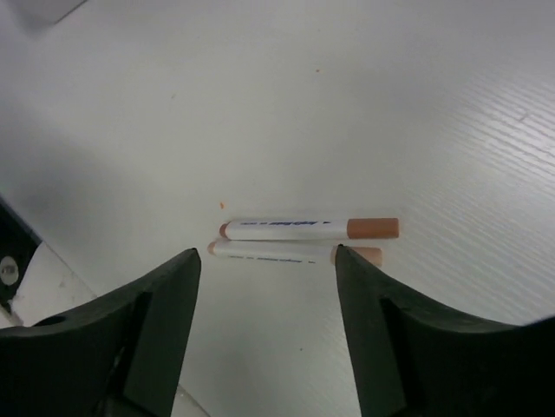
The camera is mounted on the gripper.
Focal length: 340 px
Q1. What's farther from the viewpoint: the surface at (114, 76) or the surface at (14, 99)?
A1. surface at (14, 99)

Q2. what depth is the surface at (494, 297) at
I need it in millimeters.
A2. 190

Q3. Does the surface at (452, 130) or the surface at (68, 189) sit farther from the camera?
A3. surface at (68, 189)

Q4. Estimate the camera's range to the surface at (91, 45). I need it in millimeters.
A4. 311

